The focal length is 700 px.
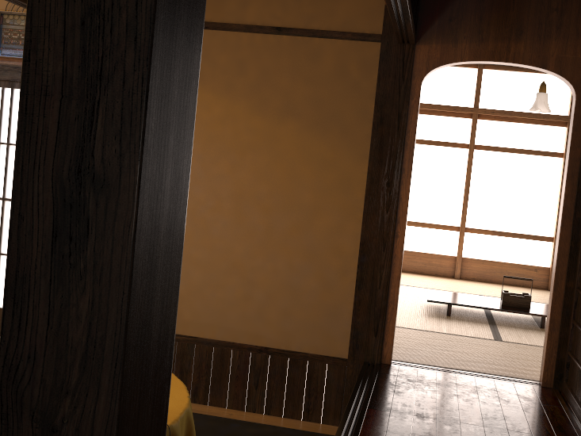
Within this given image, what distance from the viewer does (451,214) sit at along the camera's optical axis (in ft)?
40.9

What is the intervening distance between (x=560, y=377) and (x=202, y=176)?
8.41 feet

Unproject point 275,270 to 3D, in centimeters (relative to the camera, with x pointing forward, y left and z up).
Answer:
(454, 10, -34)

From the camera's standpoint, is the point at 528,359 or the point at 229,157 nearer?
the point at 229,157

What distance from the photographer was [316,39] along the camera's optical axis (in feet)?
14.4

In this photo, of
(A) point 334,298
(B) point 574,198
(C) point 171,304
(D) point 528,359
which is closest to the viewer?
(C) point 171,304

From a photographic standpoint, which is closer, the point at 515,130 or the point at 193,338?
the point at 193,338

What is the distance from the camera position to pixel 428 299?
6202 mm

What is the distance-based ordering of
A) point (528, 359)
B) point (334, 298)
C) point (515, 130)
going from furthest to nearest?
1. point (515, 130)
2. point (528, 359)
3. point (334, 298)

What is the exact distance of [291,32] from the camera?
14.5ft

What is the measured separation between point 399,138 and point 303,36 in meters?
0.89

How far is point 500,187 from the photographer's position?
1236 centimetres

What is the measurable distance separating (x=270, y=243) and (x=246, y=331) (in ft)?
1.96

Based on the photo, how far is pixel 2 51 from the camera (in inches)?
190

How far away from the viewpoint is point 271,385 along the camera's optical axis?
15.0 feet

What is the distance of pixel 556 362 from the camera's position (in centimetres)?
421

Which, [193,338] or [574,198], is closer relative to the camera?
[574,198]

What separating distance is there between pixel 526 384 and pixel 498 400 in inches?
18.6

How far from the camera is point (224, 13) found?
14.8 feet

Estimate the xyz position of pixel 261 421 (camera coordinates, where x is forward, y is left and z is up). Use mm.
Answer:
(4489, 178, -1283)

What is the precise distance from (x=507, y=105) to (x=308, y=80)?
8.82m

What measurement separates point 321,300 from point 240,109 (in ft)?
4.35

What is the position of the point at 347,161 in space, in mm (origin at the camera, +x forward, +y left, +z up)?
(4405, -360, 357)
